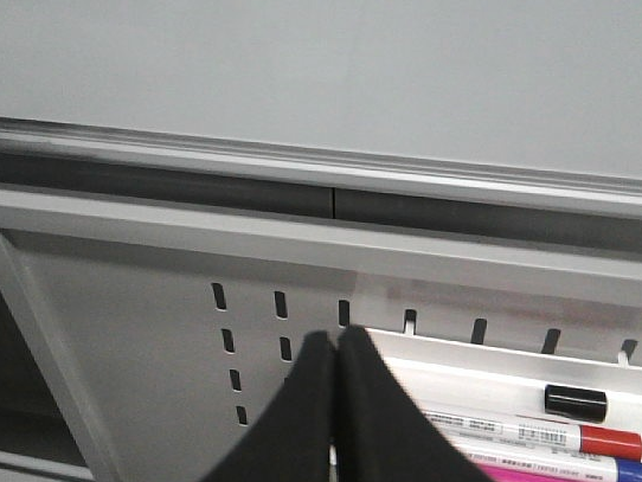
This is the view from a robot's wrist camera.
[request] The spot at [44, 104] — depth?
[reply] 29.3 cm
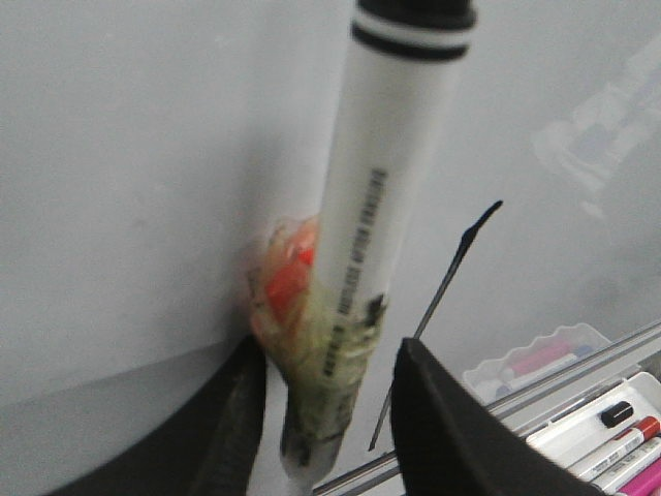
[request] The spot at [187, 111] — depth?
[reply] 7.8 cm
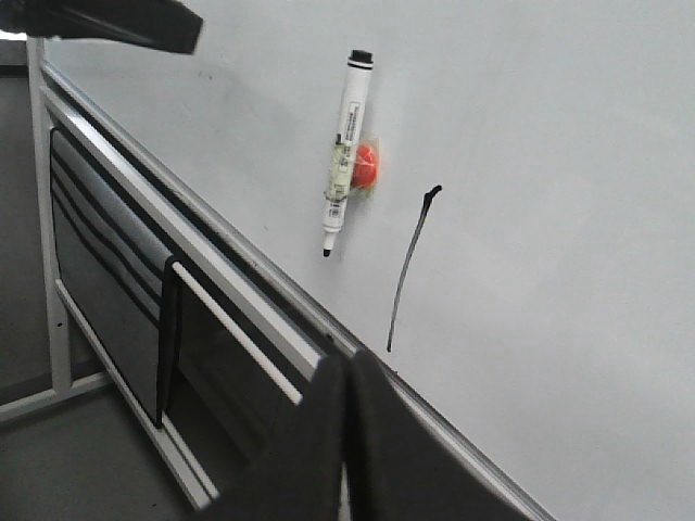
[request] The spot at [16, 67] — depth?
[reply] 81.2 cm
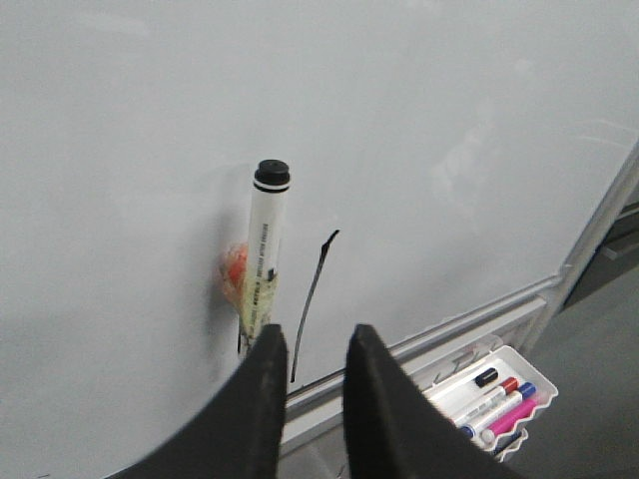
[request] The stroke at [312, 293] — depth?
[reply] 29.9 cm
